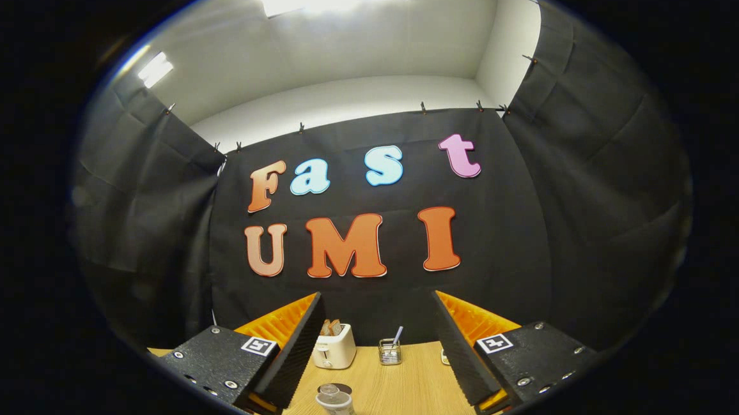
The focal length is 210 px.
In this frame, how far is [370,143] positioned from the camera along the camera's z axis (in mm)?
987

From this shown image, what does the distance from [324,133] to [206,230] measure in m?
0.94

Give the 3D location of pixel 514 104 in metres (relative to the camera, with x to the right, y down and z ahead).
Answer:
(0.877, -0.728, 0.890)

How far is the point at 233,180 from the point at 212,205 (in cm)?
22.2

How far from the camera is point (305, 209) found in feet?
2.97

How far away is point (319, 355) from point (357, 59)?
8.261 feet

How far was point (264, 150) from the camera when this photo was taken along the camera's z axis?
44.43 inches

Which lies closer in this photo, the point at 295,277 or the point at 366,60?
the point at 295,277

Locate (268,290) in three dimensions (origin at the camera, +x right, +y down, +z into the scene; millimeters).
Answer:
(-459, 427, 801)

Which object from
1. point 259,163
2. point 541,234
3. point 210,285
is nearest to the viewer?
point 541,234

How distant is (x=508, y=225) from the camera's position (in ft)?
2.41

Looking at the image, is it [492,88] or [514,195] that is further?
[492,88]

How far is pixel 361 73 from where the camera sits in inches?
71.44

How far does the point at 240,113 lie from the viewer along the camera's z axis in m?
1.83

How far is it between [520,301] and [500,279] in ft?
0.54

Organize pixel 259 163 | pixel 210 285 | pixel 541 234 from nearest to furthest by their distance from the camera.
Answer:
pixel 541 234, pixel 210 285, pixel 259 163

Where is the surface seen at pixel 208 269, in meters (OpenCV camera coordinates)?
(-0.901, 0.389, 0.861)

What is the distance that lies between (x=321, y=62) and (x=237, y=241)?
2.02 meters

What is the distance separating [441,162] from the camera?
88.4 centimetres

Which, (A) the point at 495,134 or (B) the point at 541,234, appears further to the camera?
(A) the point at 495,134

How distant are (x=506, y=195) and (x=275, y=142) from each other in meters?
1.29

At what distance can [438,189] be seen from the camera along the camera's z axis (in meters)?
0.84

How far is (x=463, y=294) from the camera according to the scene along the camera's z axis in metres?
0.68
